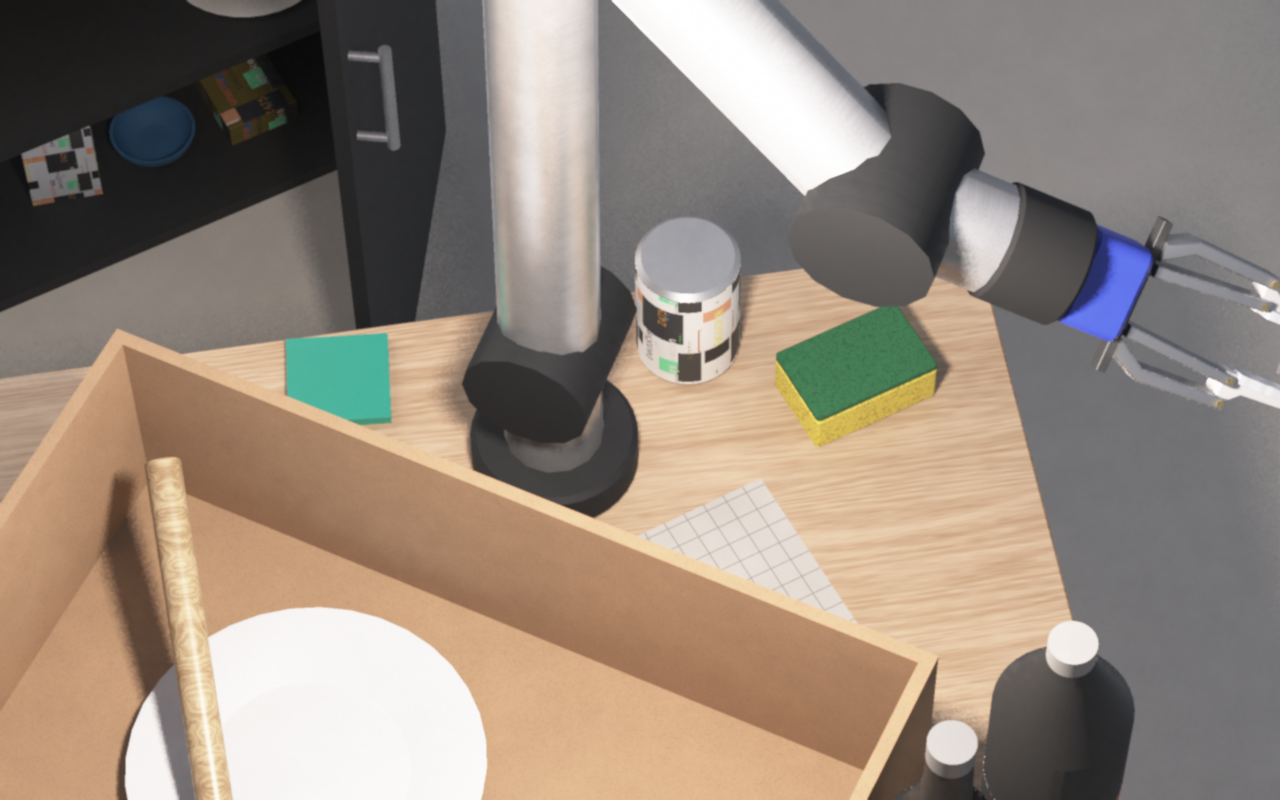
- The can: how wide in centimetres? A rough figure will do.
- 7 centimeters
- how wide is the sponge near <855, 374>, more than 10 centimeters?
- No
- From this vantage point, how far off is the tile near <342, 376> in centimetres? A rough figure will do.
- 290 centimeters
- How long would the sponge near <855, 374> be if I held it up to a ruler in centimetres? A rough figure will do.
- 10 centimeters
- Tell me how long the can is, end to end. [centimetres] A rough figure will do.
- 13 centimeters
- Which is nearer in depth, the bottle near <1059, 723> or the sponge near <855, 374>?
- The bottle
